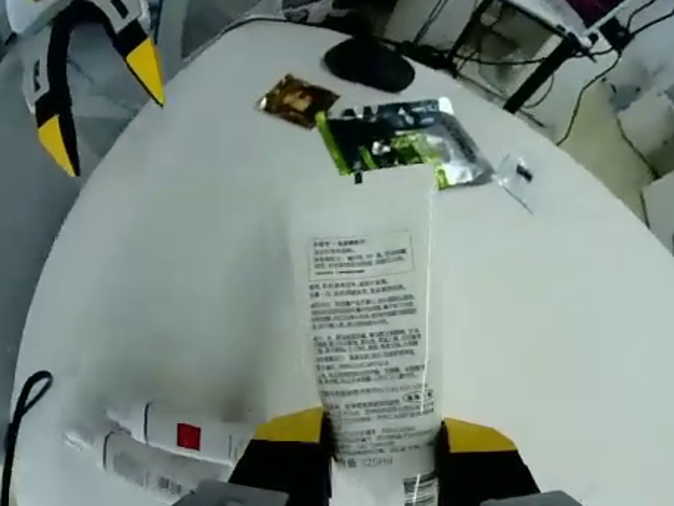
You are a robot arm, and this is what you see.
Between the white tube at x=367, y=347 and the table at x=600, y=347, the distance is 328 mm.
The distance from the camera to pixel x=247, y=130 is 249 mm.
Pixel x=247, y=130 and pixel x=578, y=161 sit about 2099 mm from each other.
From the viewpoint of this photo, the table at x=600, y=347 is 245 mm away.
Of pixel x=578, y=161 and the white tube at x=367, y=347, the one nearer the lens is the white tube at x=367, y=347.
